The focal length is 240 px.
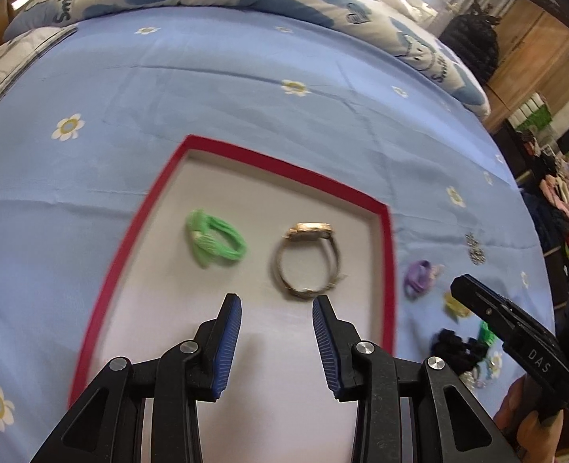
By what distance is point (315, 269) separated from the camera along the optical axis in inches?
8.04

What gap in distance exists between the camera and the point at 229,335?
0.091 meters

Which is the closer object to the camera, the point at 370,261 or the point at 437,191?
the point at 370,261

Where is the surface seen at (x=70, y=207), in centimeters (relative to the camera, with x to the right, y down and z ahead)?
(-18.7, -2.4, 15.2)

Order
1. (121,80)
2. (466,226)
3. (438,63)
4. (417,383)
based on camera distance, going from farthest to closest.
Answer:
(438,63) → (466,226) → (121,80) → (417,383)

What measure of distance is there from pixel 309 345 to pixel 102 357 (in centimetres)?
15.4

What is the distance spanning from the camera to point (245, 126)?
255 millimetres

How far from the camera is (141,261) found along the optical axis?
0.525 feet

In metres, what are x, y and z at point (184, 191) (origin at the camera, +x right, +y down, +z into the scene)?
(-0.087, -0.035, 0.199)

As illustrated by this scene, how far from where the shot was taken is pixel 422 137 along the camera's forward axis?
40.0 centimetres

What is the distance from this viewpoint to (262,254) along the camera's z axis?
0.196 meters

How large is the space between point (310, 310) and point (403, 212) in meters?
0.179

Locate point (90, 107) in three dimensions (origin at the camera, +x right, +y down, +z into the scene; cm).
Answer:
(-23.6, -15.6, 20.0)

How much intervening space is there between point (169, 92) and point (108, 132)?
9.4 cm

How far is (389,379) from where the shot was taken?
0.059 metres

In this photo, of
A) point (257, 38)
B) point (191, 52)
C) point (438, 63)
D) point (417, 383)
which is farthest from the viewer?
point (438, 63)

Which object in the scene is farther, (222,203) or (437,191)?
(437,191)

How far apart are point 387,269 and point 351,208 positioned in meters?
0.073

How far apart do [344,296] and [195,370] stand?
6.14 inches

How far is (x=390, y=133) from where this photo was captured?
1.151ft

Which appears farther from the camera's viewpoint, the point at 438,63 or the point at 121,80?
the point at 438,63

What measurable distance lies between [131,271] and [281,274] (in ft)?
0.379

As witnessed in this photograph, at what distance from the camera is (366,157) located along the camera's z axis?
0.297m
